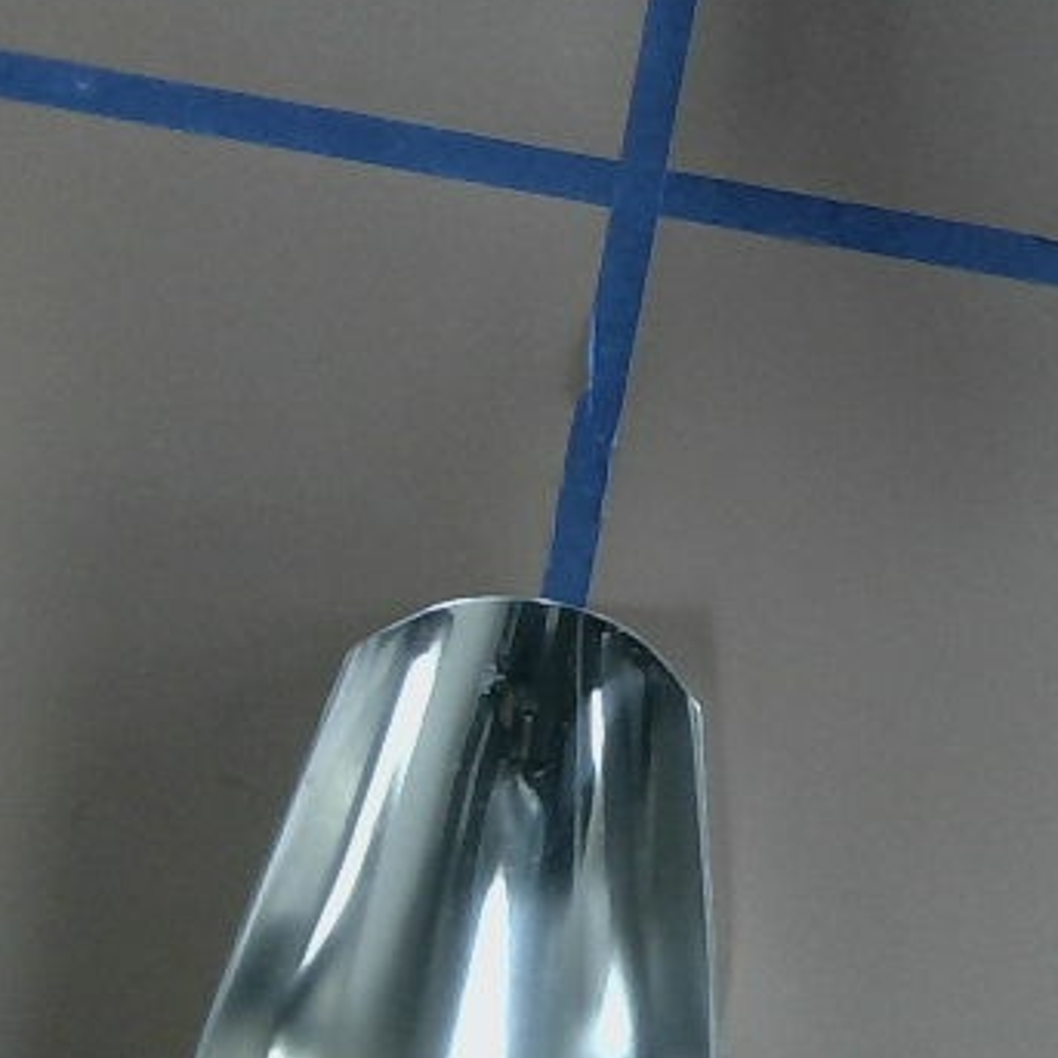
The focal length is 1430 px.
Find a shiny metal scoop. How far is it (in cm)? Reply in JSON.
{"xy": [454, 1047], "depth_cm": 27.1}
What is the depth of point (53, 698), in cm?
29.9
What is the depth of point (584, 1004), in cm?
27.7
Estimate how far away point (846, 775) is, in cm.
30.3
